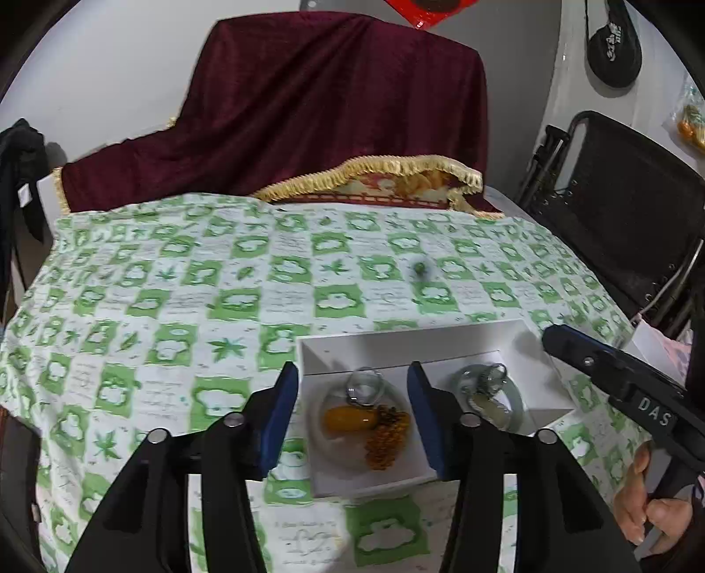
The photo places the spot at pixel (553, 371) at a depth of 16.1 cm.
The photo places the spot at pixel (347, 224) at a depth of 34.3 cm.
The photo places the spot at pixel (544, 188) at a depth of 59.8 cm.
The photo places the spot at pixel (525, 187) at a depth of 65.3 cm.
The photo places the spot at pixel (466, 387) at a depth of 18.8 cm.
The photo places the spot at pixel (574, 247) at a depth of 51.2 cm.
